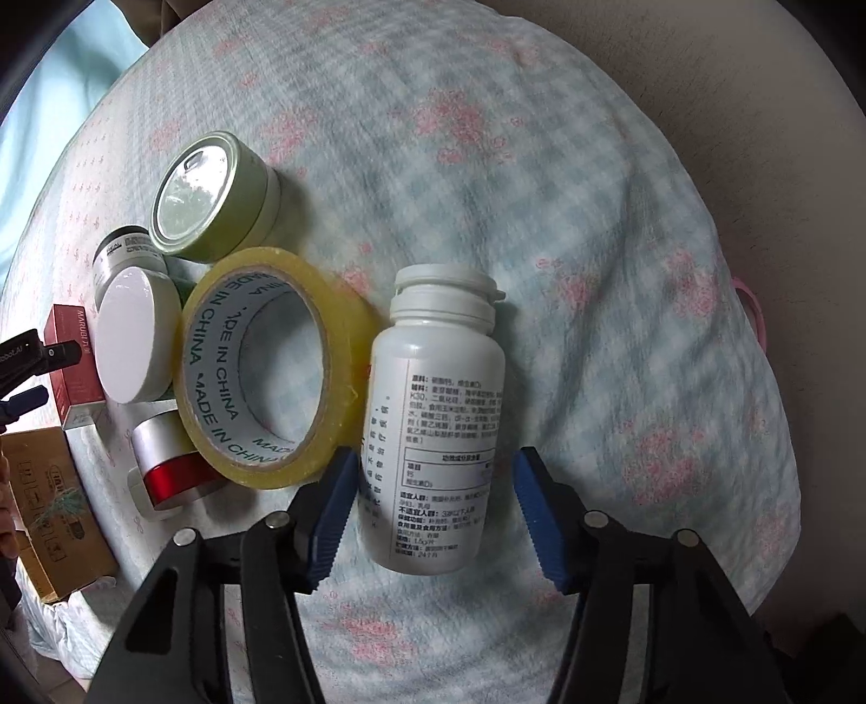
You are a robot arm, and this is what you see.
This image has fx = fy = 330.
Would the white bottle at pixel (434, 399) have to move rightward in the image to sit directly above or below the yellow tape roll?
Answer:
no
If fog creeps into the image from the bottom edge, which of the yellow tape roll or the white bottle at pixel (434, 399) is swallowed first?
Answer:
the white bottle
If the white bottle at pixel (434, 399) slid into the yellow tape roll, which way would the yellow tape roll get knocked from the camera's view, right or left?
Answer:
left
